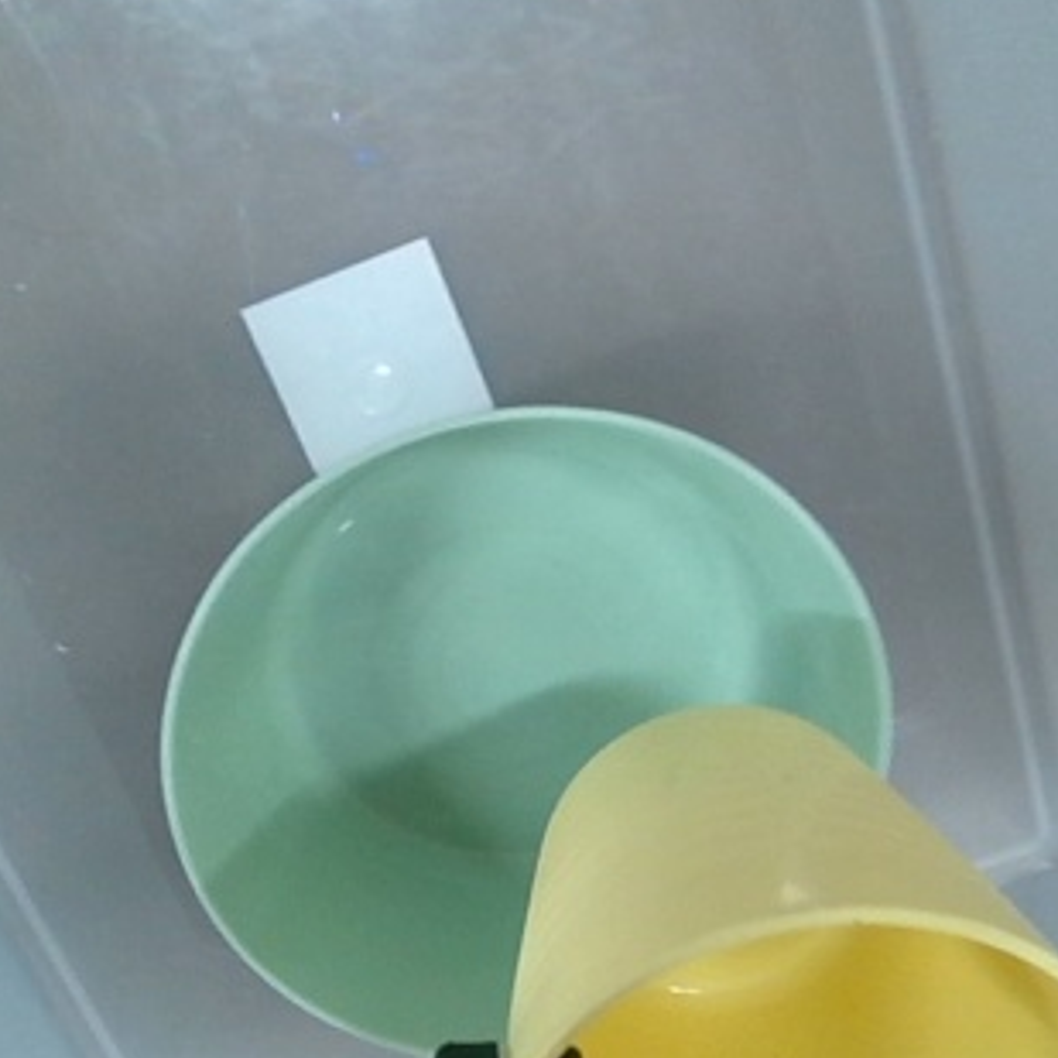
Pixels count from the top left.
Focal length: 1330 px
### Reading the photo right to left like a line of Arabic text, do you come to the cup after or before the photo's centre?
(A) after (B) before
B

### If something struck the cup on its left as seen in the photo, would the cup move toward the middle or the edge of the frame?
(A) the edge (B) the middle
A

